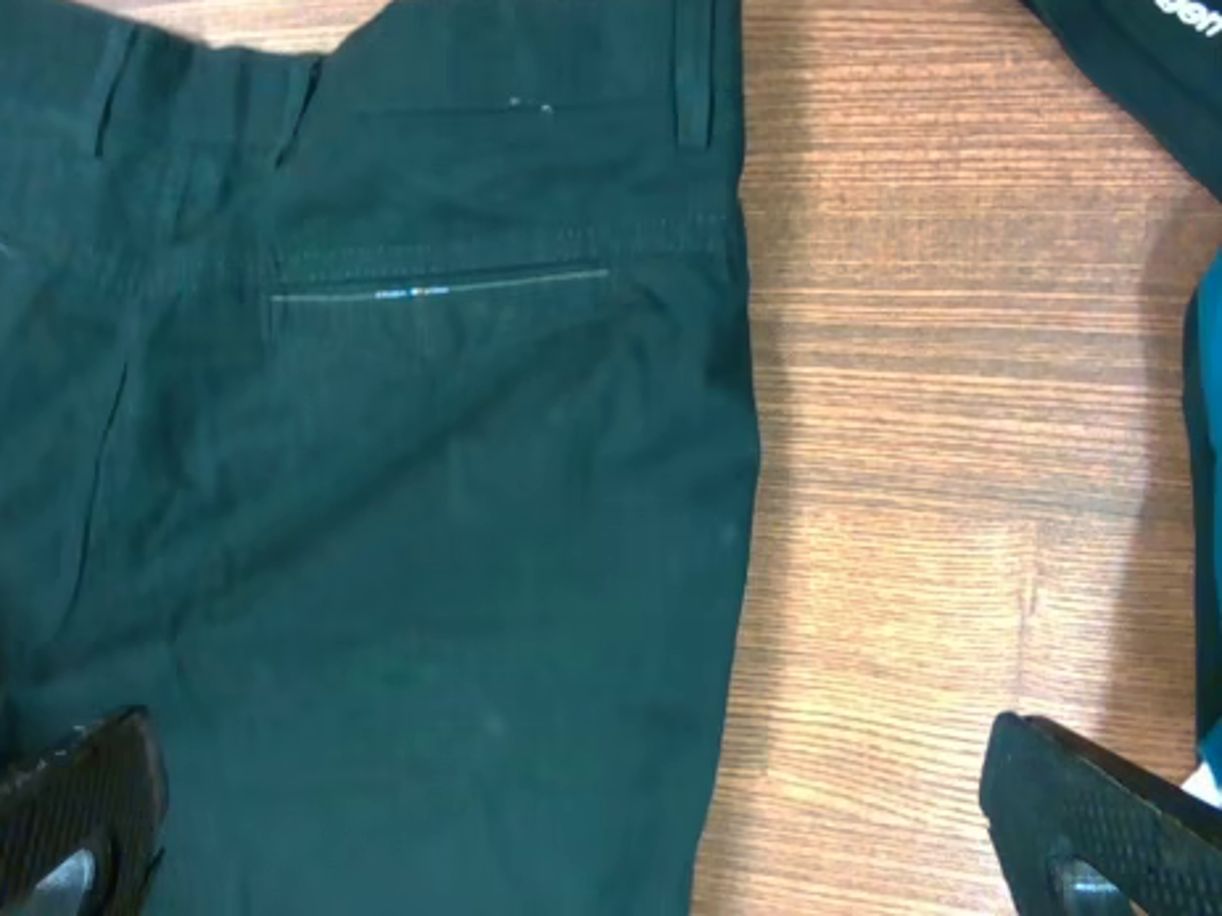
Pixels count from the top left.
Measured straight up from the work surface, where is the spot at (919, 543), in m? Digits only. 0.000
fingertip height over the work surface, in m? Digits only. 0.197
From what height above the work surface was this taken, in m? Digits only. 0.288
